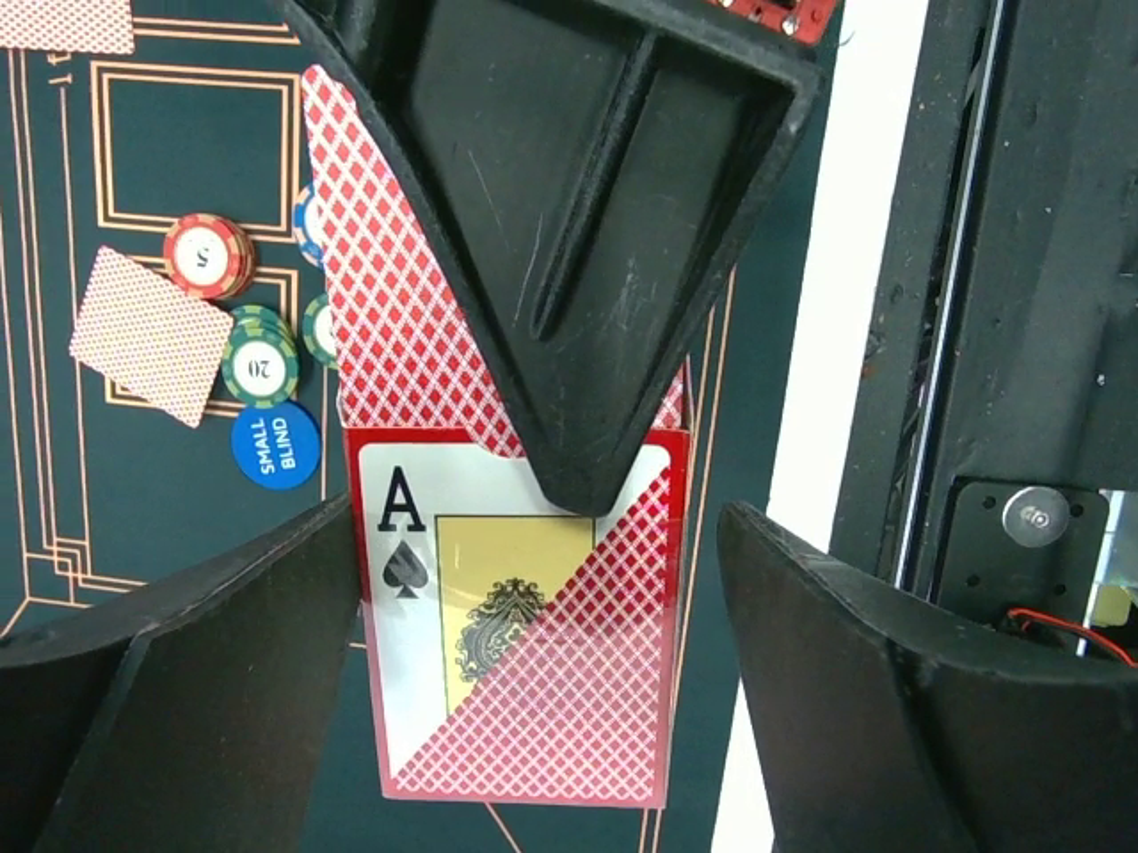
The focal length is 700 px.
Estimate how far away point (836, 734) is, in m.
0.085
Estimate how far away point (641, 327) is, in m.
0.115
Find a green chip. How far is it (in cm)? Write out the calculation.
Position in the image: (258, 359)
Edge pixels: (248, 404), (274, 325)
Size in pixels = √((274 − 248)² + (404 − 325)²) = 83 px
True size ≈ 4.2 cm
Depth = focal length × true size ÷ size in pixels = 700 × 4.2 ÷ 83 = 35.4 cm
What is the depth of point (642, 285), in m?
0.113
